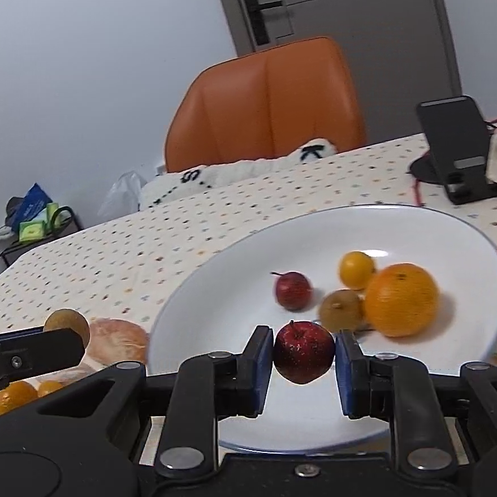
If this image were rotated a full 360 degrees, on which side of the red fruit @ <305, 348> would the orange @ <402, 295> be, right or left?
Answer: right
Suppose scene points in front of the lens get negative z values. Which object's z is the minimum of the two, the orange @ <402, 295> or the red fruit @ <305, 348>?
Answer: the orange
In the camera's view, which way would the red fruit @ <305, 348> need to slide to line up with the orange @ <402, 295>: right or left?
Answer: right
